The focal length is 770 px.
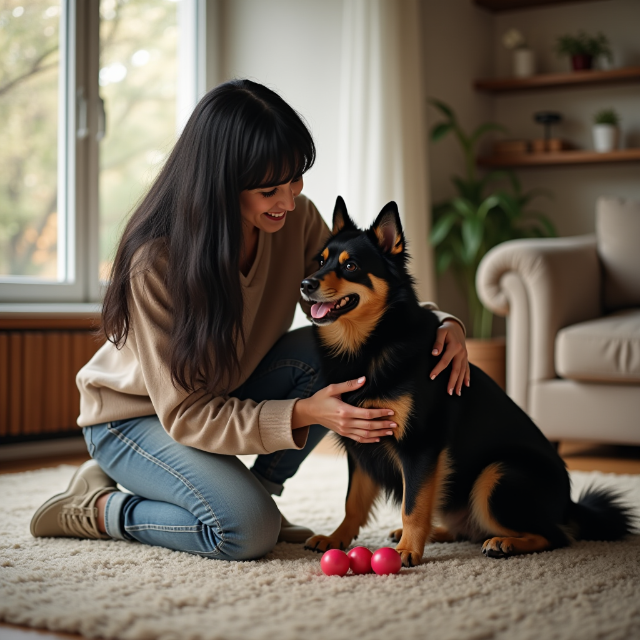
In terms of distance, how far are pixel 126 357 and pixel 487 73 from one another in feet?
13.4

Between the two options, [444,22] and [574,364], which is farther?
[444,22]

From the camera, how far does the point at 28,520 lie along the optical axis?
214 cm

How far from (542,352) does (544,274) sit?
0.34 meters

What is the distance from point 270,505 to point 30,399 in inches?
73.1

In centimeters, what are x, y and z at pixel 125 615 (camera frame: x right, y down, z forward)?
(-33, 50, 131)

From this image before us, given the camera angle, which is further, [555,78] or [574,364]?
[555,78]

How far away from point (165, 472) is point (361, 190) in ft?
8.42

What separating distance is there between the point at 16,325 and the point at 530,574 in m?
2.36

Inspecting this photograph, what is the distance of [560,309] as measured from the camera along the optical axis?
325 centimetres

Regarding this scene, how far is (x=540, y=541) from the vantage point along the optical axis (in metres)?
1.75

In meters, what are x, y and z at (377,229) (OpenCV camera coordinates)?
(0.13, -0.20, 1.69)

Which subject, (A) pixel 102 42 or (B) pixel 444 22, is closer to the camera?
(A) pixel 102 42

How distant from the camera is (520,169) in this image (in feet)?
16.9

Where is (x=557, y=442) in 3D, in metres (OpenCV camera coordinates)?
(1.00, 0.51, 3.25)

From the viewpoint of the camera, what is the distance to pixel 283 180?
5.51ft

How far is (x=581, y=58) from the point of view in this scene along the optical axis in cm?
478

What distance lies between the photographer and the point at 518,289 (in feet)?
10.9

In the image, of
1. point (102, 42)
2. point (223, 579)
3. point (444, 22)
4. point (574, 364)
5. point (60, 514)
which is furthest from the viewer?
point (444, 22)

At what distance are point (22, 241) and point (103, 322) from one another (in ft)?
6.31

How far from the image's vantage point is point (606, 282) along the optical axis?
3.70 meters

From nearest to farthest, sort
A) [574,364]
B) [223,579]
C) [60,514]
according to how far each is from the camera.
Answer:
[223,579]
[60,514]
[574,364]

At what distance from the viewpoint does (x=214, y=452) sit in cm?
175
